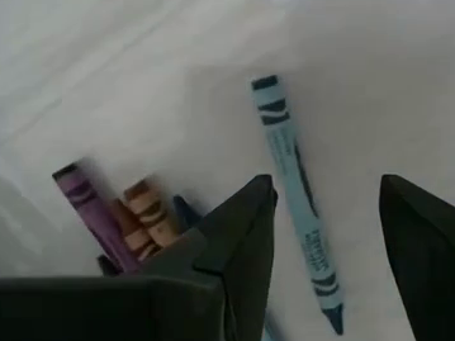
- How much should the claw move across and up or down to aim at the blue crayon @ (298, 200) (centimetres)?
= left: 0.7 / down: 1.6
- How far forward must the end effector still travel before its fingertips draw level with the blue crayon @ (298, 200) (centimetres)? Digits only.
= 2.5
